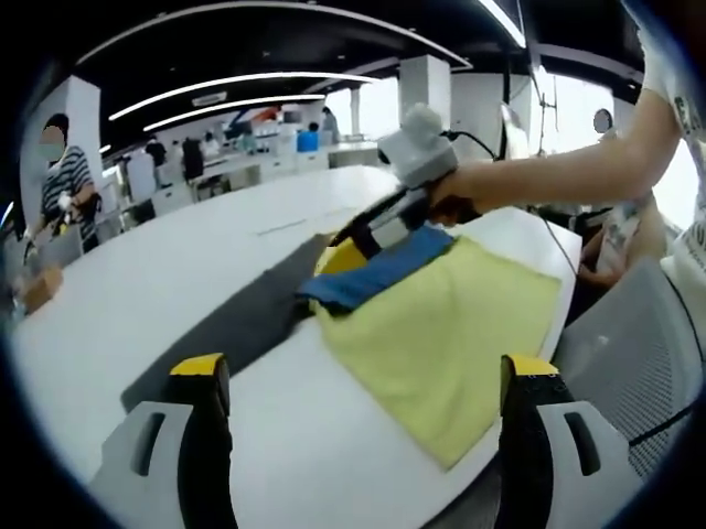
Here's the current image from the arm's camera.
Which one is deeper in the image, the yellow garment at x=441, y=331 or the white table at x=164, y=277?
The white table
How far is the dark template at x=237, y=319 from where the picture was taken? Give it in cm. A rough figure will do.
About 28 centimetres
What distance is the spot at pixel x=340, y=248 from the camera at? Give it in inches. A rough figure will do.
About 9 inches
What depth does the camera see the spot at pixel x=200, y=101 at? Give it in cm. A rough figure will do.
About 352 centimetres
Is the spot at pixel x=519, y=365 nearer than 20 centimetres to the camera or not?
Yes
